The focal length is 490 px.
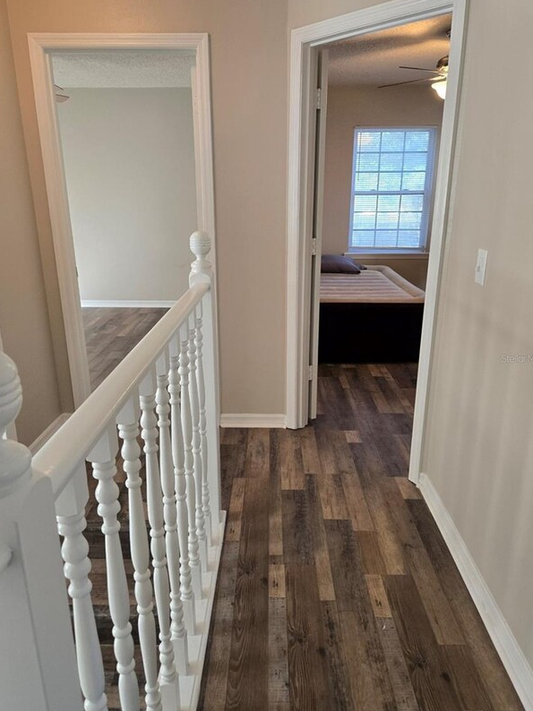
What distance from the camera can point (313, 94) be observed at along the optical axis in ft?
8.36

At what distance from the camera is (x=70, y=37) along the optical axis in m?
2.48

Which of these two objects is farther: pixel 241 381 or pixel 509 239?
pixel 241 381

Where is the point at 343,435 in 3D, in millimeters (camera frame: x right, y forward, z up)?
(471, 2998, -491)

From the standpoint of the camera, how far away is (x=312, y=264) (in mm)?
2864

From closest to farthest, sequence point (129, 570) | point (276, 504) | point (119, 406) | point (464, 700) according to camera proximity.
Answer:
point (119, 406) < point (464, 700) < point (129, 570) < point (276, 504)

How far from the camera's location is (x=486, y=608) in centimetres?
171

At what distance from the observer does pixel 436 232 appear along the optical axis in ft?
7.02

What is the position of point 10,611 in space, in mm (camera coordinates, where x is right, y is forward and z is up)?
(-267, 504, -266)

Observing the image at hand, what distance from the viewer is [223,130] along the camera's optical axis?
264 cm

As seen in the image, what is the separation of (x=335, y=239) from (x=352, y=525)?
16.5 ft

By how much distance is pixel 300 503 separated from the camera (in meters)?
2.36

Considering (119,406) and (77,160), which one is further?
(77,160)

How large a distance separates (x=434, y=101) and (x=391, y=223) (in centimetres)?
152

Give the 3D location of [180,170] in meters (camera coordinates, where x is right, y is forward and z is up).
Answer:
(-1.05, 5.95, 2.25)

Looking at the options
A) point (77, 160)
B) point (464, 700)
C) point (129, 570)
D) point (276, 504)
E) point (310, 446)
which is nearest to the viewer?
point (464, 700)

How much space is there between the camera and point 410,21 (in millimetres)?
2095

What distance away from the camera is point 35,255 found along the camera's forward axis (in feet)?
9.03

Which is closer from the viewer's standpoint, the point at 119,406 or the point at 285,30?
the point at 119,406

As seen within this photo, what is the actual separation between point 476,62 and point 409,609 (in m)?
2.02

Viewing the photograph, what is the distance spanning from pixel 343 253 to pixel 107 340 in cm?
339

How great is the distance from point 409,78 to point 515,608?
18.8 ft

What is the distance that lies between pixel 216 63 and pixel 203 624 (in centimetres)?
258
